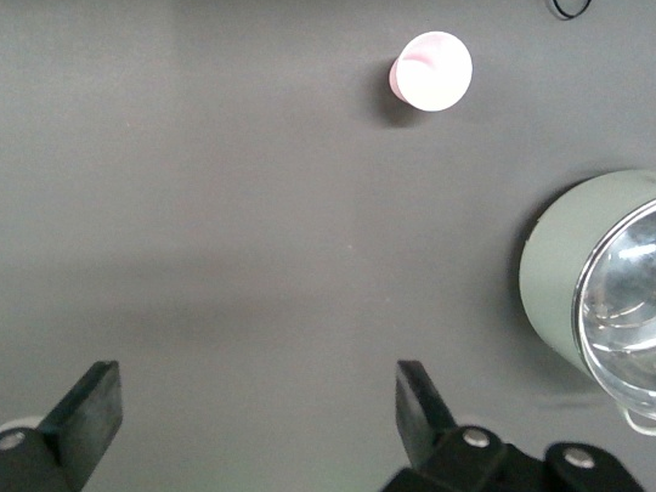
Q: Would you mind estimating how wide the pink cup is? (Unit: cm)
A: Somewhere near 8.0 cm.
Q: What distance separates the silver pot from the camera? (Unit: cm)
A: Somewhere near 45.4 cm.
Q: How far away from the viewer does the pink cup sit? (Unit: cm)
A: It's roughly 50.8 cm from the lens.
